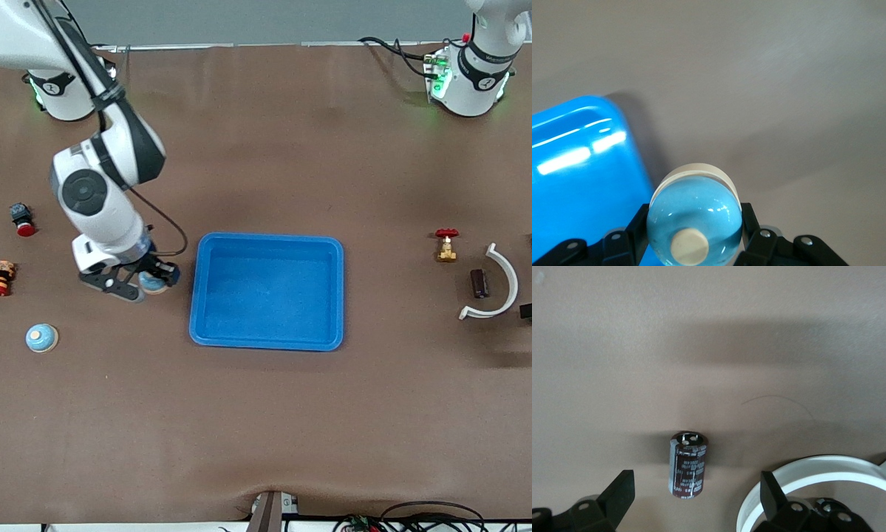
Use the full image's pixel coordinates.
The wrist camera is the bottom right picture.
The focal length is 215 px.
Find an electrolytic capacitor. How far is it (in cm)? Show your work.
Pixel: (688, 464)
Edge pixels: (685, 499), (690, 431)
Size in the image = sqrt((690 - 685)**2 + (499 - 431)**2) = 68 px
Physical size ~ 5.4 cm
Distance = focal length * physical size / size in the image = 215 * 5.4 / 68 = 17.1 cm
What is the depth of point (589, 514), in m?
0.097
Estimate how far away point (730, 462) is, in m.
0.193
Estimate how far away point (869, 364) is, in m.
0.164
